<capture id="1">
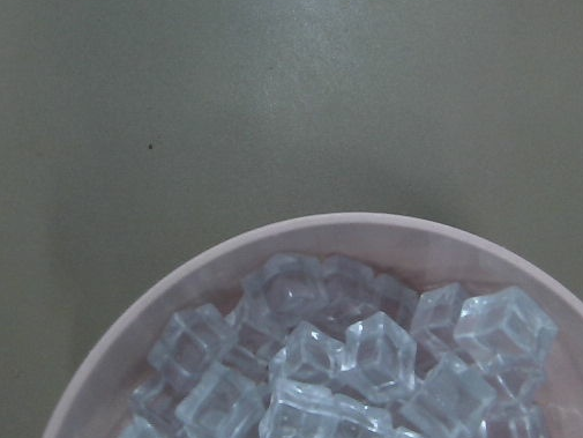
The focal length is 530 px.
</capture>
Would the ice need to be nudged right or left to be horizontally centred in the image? left
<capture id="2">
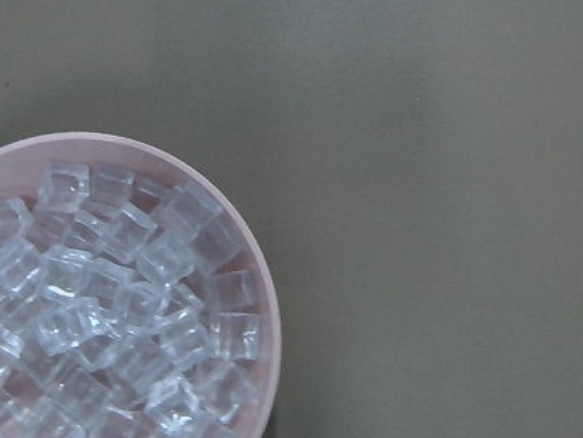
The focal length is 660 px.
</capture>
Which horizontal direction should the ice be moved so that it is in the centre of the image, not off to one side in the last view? right
